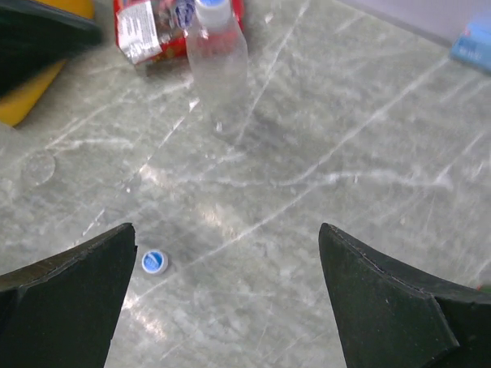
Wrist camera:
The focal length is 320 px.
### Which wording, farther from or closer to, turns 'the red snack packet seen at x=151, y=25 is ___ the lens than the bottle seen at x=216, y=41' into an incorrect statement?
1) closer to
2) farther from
1)

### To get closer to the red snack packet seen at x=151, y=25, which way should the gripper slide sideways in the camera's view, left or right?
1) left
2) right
1)

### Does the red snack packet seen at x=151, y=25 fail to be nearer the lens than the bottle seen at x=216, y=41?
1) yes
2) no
1)

